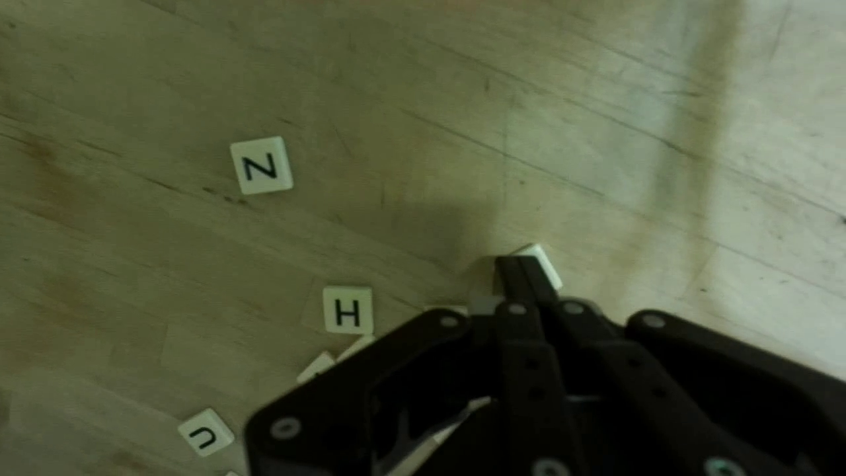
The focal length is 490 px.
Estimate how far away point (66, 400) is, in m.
0.22
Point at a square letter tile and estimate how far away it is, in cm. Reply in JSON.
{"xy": [260, 156], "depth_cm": 17.1}
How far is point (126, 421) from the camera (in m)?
0.22
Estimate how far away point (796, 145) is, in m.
0.15
